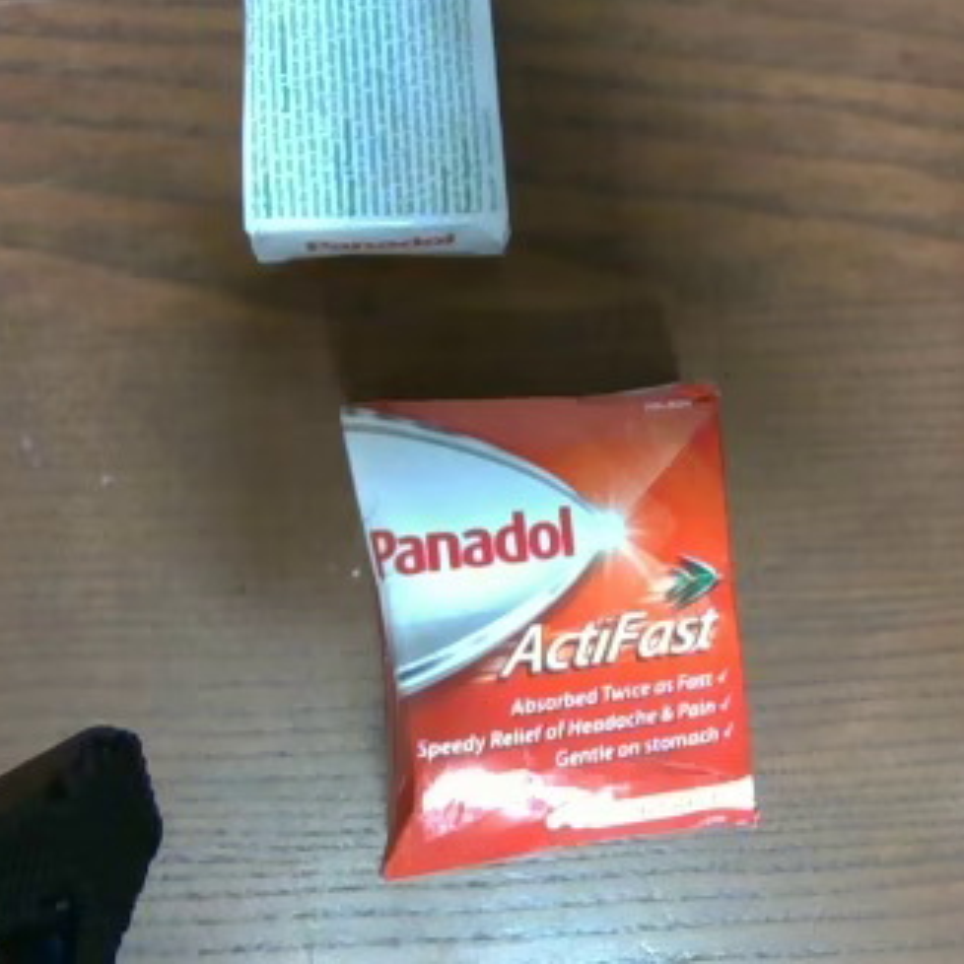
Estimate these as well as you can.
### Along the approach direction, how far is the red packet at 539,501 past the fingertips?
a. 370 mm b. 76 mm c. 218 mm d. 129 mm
b.

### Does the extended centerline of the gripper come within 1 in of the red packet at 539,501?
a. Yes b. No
a.

